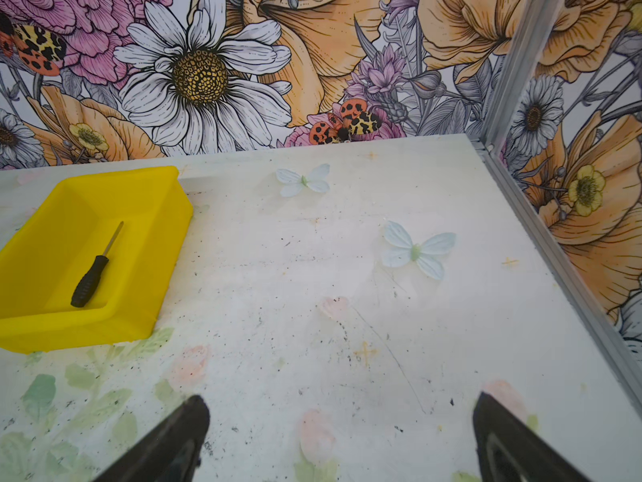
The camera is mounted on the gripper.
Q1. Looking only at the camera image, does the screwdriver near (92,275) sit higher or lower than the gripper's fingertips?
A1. higher

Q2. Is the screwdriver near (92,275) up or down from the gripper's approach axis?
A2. down

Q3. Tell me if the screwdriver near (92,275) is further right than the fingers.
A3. no

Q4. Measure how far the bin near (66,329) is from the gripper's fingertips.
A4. 322 millimetres

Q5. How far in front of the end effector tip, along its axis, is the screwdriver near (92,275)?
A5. 258 millimetres

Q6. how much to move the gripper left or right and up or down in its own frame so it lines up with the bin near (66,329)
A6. 270 millimetres left and 96 millimetres down

